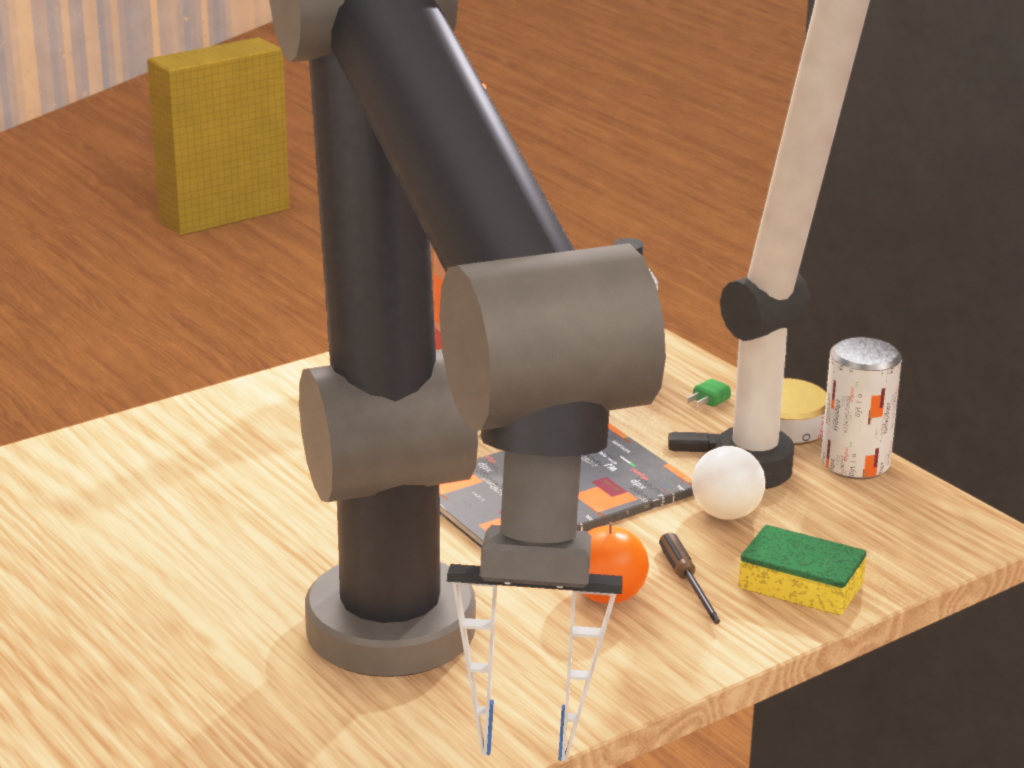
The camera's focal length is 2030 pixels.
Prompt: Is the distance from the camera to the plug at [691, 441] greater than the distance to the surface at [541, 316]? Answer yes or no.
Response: Yes

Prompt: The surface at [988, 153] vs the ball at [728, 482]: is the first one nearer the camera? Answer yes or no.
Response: No

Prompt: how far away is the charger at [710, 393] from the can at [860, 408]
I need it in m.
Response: 0.21m

